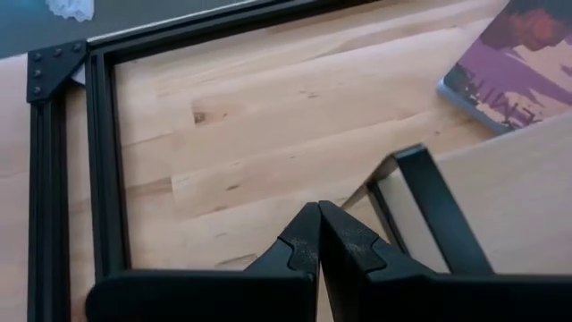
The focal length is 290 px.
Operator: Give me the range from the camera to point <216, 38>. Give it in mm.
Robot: It's 320 millimetres away.
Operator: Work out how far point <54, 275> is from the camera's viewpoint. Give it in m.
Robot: I'd estimate 0.243 metres.
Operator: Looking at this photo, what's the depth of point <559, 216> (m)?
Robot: Estimated at 0.112 metres.
